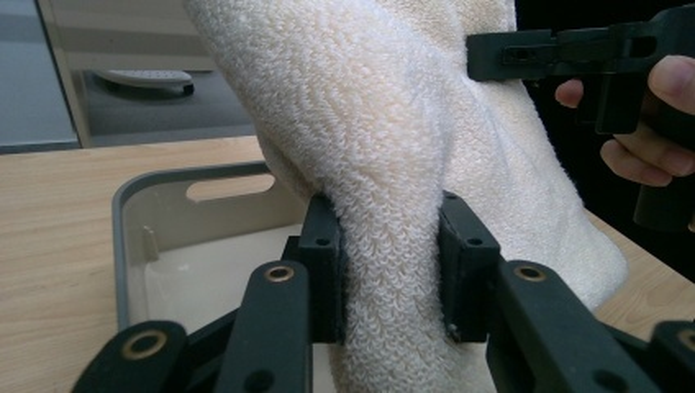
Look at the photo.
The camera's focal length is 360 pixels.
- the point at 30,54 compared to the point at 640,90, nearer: the point at 640,90
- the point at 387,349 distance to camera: 7.8 cm
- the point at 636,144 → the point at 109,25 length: 140.6 cm
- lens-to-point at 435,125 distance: 9.6 cm
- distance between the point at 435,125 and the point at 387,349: 5.8 cm
